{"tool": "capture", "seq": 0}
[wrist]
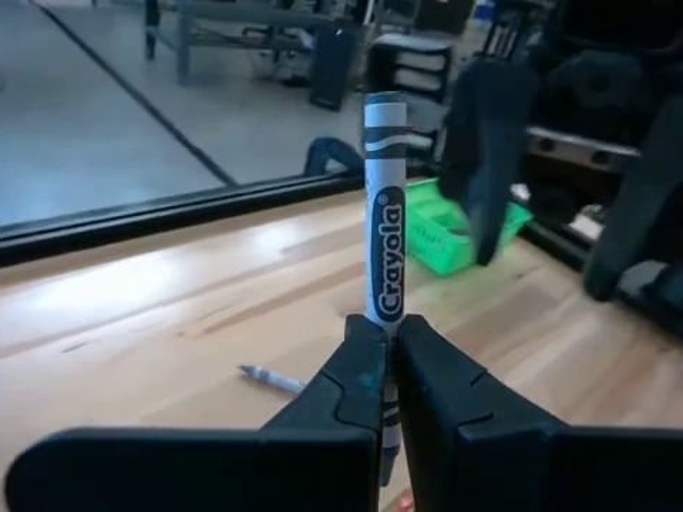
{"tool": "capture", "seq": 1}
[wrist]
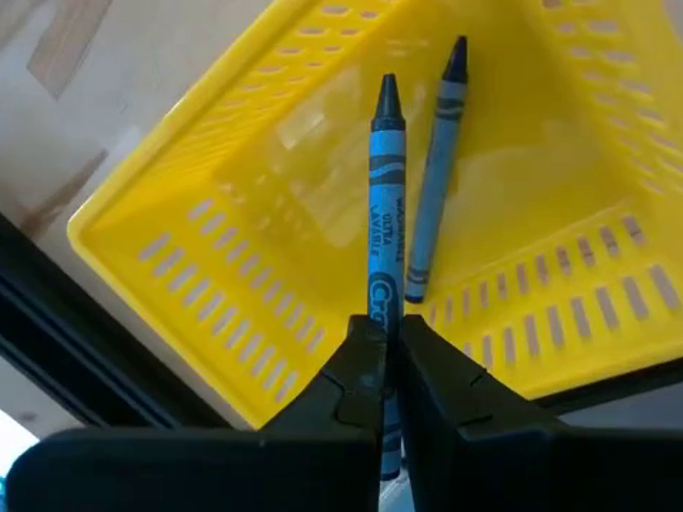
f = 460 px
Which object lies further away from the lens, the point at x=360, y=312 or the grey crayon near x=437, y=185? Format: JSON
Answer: {"estimate": "point at x=360, y=312"}
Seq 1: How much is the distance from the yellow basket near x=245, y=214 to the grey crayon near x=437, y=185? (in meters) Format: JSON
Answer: {"estimate_m": 0.08}
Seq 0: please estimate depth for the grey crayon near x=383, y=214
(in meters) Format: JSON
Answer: {"estimate_m": 0.10}
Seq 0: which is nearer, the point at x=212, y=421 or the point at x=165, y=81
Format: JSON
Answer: {"estimate": "point at x=212, y=421"}
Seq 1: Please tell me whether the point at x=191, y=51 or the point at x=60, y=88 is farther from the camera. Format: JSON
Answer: {"estimate": "point at x=60, y=88"}
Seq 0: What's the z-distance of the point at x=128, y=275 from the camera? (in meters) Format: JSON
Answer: {"estimate_m": 0.40}
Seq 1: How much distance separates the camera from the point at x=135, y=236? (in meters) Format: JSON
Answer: {"estimate_m": 0.15}
